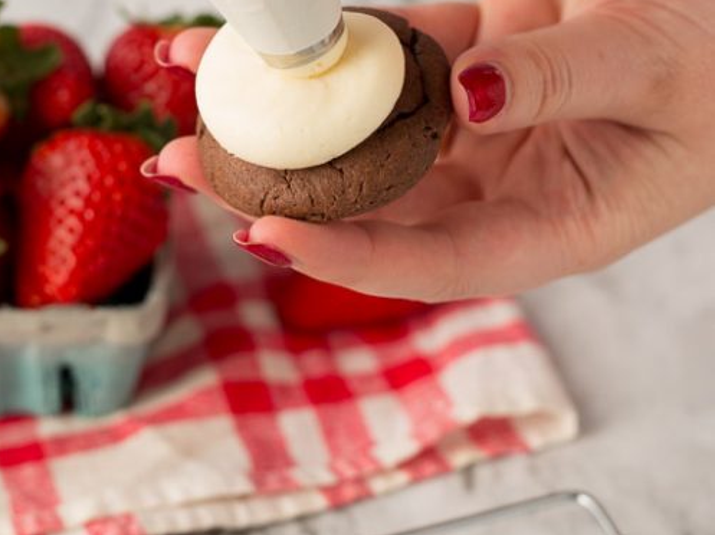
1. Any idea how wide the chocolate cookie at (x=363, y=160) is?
5.5 cm
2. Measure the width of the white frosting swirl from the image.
4.6 cm
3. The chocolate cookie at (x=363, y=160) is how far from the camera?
57.5 cm
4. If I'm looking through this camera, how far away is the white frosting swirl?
56.3 cm
